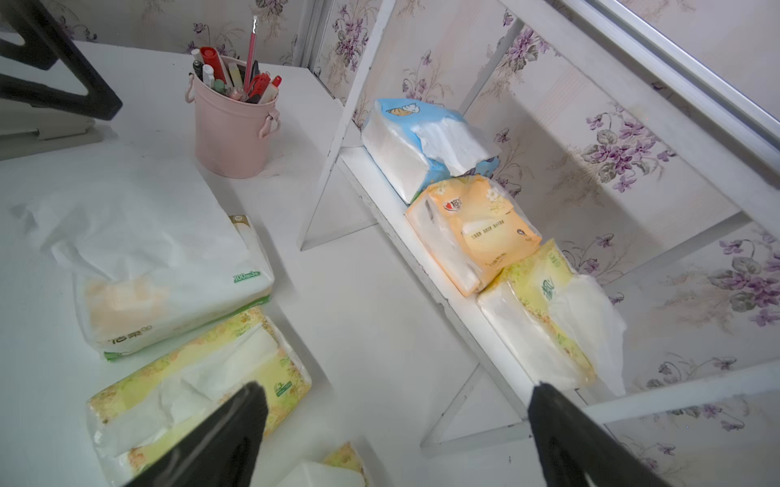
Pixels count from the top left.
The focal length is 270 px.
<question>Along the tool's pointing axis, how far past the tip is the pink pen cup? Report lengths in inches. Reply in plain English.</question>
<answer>The forward distance from the fingertips along the tool axis to the pink pen cup is 12.2 inches.</answer>
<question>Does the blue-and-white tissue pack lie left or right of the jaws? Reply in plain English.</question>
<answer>To grasp the blue-and-white tissue pack, the jaws have to slide right.</answer>
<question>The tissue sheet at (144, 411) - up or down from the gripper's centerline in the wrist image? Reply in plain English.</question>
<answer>To face the tissue sheet at (144, 411) head-on, the arm should shift in its camera frame down.</answer>
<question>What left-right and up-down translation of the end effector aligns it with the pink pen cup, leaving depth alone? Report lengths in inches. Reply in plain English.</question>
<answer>Pointing the fingers straight at the pink pen cup calls for a shift of 8.2 inches to the left and 2.0 inches up.</answer>
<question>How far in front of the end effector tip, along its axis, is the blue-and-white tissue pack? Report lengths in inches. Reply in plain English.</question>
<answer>The axial distance from the jaws to the blue-and-white tissue pack is 8.1 inches.</answer>
